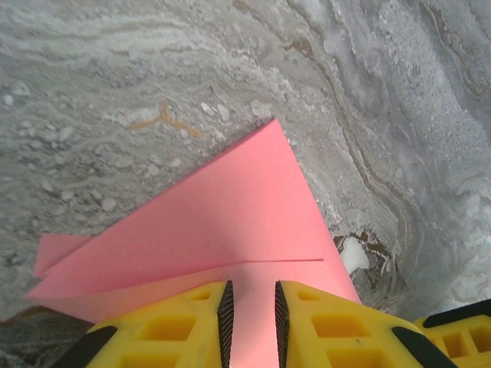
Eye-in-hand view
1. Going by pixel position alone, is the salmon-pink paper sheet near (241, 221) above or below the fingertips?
Above.
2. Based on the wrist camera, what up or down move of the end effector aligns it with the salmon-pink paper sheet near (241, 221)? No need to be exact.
Up 2 cm.
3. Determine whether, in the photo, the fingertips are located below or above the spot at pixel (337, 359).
Above.
